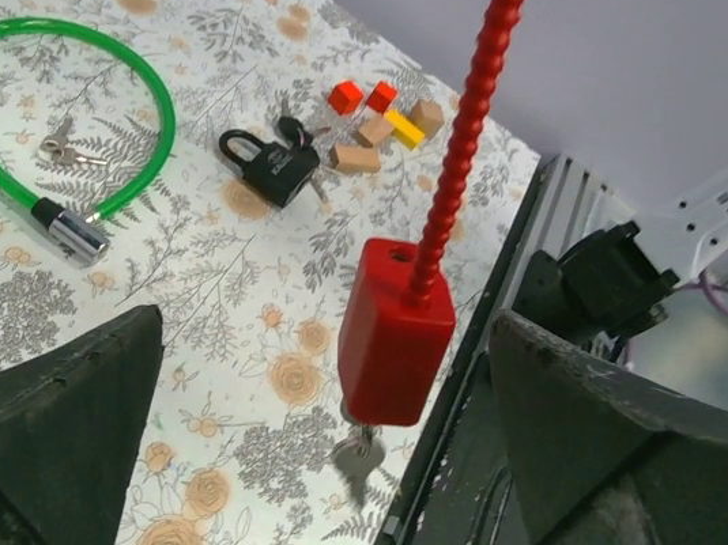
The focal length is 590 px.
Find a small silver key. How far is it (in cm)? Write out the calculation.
Location: (361, 451)
Endpoints: (332, 452), (373, 471)
Span in pixels = sqrt((373 - 332)^2 + (471 - 452)^2) = 45 px
Physical span ≈ 3.4 cm
Distance from the camera = focal length * physical span / span in pixels = 590 * 3.4 / 45 = 44.6 cm
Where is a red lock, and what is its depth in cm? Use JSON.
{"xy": [396, 335], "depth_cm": 11.6}
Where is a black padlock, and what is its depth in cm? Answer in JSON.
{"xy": [280, 169], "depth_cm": 52.9}
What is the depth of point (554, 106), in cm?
76.2
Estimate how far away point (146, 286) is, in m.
0.441
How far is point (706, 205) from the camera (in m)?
0.433
